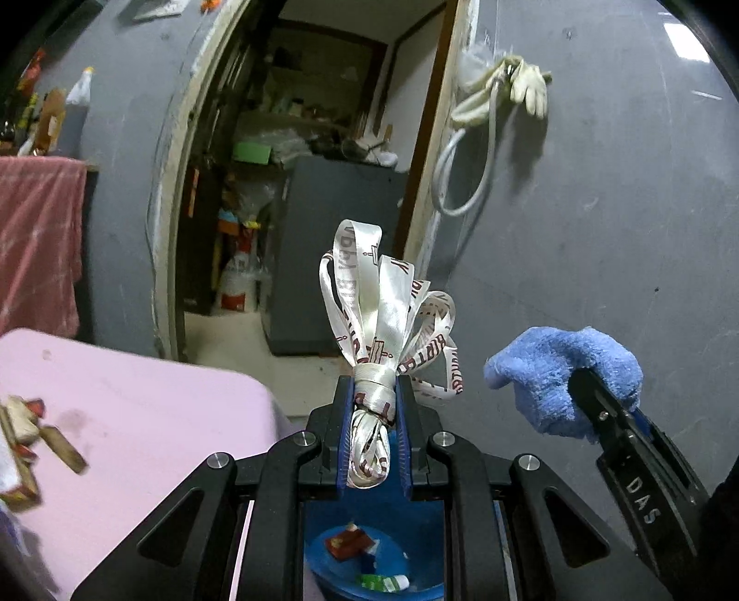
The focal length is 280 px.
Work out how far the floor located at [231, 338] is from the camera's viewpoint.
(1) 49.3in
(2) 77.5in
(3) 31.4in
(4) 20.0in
1
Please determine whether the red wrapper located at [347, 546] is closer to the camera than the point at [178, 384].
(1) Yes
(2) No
2
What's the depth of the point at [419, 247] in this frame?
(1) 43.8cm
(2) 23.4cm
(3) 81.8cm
3
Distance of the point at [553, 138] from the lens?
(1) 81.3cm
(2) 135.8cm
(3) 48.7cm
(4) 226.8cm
3
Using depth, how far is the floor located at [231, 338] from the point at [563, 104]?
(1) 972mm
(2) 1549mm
2
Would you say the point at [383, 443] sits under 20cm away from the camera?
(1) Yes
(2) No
1
